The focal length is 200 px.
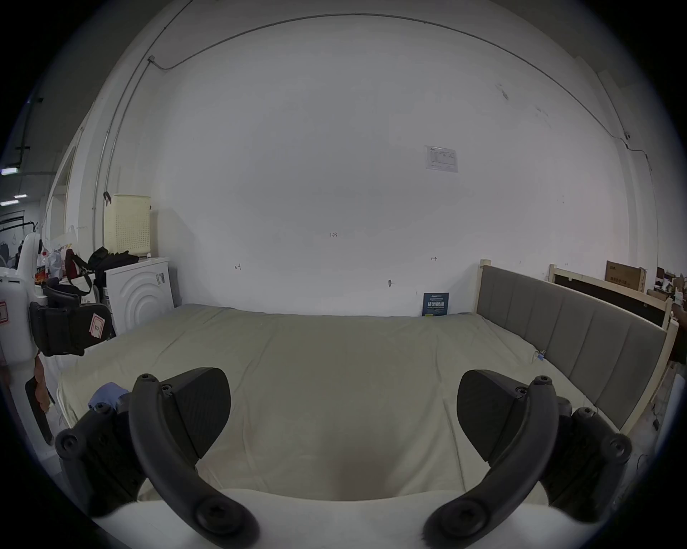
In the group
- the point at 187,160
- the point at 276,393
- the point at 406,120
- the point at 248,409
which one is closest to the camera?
the point at 248,409

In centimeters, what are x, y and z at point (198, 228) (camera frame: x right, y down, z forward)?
(-106.5, -33.8, 122.3)

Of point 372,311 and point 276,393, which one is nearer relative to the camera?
point 276,393

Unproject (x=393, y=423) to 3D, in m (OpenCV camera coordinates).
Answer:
(0.126, 0.377, 0.415)

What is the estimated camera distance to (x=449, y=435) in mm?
348

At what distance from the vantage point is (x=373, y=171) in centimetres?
111.2

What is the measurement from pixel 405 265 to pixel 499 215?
0.79m

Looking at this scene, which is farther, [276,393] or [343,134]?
[343,134]

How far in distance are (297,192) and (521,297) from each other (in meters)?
1.34

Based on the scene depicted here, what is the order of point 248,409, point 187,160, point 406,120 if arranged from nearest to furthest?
point 248,409 → point 406,120 → point 187,160

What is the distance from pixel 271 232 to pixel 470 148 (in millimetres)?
1462

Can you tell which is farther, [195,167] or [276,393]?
[195,167]

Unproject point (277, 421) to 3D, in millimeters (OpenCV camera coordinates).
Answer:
(-170, 374, 412)

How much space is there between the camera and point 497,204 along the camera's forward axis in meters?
1.09

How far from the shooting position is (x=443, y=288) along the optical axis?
121.1 centimetres

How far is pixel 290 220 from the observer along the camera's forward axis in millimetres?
1185

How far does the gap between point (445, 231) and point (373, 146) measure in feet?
2.27

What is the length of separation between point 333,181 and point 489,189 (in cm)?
105.8

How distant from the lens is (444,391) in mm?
503

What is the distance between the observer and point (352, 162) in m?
1.11

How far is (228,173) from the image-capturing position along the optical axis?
1143 mm

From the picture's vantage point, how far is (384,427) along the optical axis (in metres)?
0.40

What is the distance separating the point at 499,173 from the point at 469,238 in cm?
57.6
